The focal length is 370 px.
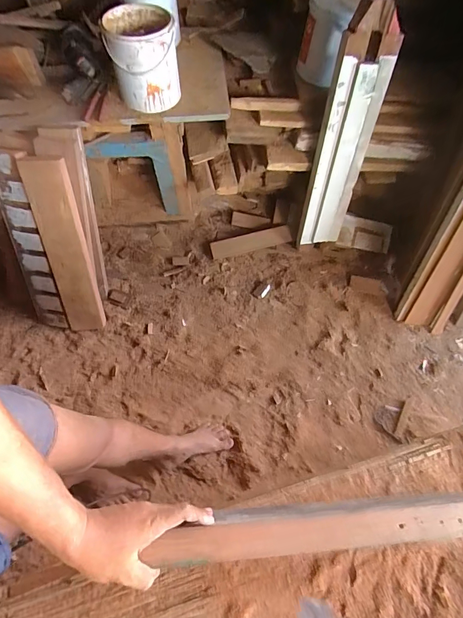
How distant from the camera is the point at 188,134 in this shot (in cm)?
116.4

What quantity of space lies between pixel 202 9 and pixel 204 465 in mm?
1677

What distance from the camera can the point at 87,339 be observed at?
1310 millimetres

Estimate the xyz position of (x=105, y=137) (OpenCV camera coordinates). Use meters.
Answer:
(-0.398, -0.540, 1.159)

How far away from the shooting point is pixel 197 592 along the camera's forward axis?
0.527 metres

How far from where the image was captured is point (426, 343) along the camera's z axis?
135.2cm

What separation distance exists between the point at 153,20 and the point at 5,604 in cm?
121.8

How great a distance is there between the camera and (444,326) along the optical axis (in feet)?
4.448

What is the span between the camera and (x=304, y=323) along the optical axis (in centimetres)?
137.6

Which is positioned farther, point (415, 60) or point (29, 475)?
point (415, 60)

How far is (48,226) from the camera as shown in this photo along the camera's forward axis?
42.65 inches

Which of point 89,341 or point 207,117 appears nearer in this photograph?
point 207,117

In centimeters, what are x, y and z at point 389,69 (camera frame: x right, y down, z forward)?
(40.3, -61.1, 93.8)

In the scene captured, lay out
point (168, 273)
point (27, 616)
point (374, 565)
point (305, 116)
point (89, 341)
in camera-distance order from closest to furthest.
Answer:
1. point (27, 616)
2. point (374, 565)
3. point (305, 116)
4. point (89, 341)
5. point (168, 273)

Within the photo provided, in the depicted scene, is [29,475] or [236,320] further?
[236,320]

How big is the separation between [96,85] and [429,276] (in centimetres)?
120.3

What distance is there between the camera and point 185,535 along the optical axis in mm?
454

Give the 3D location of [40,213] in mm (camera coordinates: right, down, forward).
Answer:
(-551, -277, 1062)

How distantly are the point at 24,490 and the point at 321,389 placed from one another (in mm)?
1082

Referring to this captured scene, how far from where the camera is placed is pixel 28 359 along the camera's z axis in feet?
4.145

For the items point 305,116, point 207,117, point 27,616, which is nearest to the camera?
point 27,616

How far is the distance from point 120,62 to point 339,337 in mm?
1086

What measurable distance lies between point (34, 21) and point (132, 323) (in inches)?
39.78
